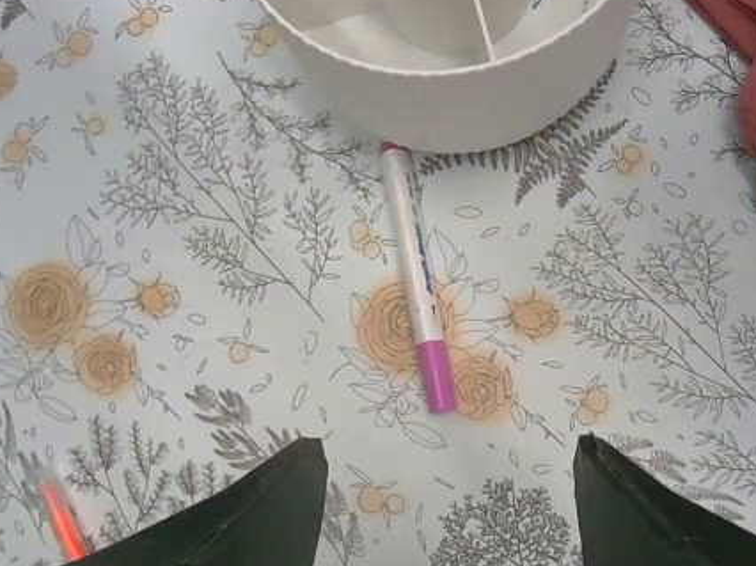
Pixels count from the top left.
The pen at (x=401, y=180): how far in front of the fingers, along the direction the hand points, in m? ~0.173 meters.
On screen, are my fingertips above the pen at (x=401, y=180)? No.
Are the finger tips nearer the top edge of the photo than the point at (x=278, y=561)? Yes.
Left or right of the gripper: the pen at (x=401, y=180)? Left.
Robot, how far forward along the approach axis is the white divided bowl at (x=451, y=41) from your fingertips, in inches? ~7.7 inches.
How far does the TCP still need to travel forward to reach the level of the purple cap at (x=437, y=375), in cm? ~10.6 centimeters.
